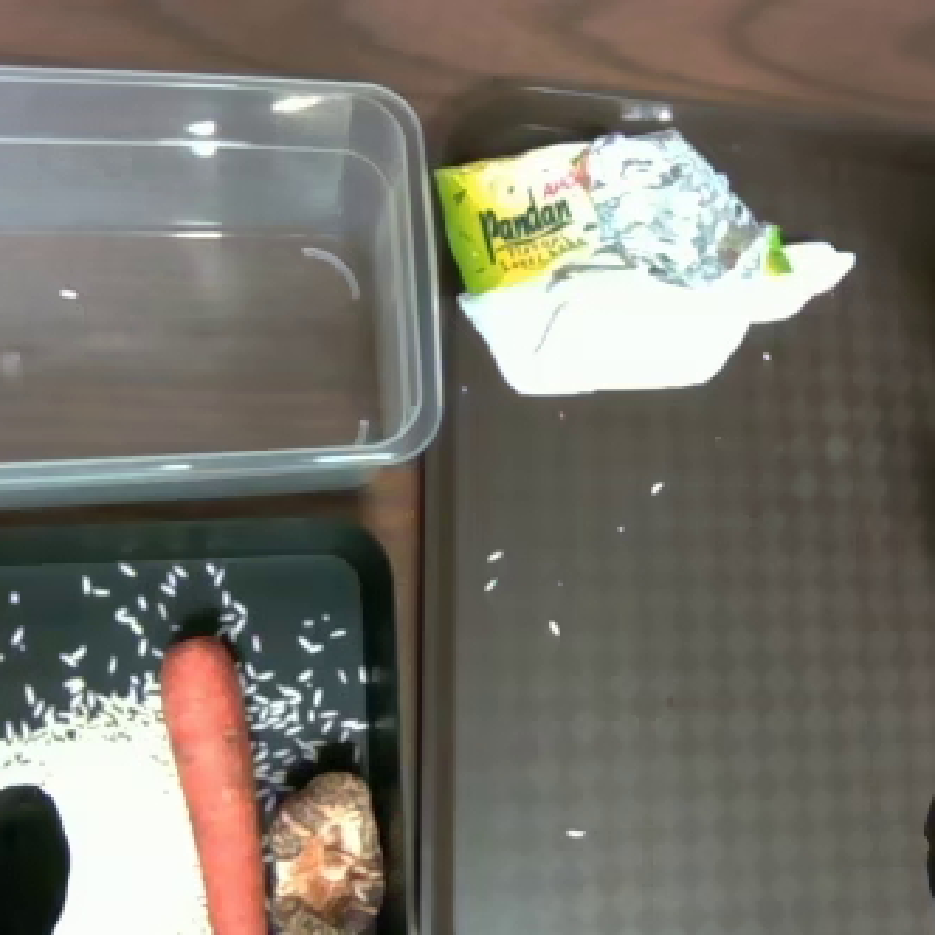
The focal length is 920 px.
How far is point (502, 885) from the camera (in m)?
0.365
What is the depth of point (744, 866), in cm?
38.5
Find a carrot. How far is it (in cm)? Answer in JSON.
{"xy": [201, 688], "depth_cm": 33.1}
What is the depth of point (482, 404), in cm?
39.6
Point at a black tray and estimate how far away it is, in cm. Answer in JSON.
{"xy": [697, 750], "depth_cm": 38.9}
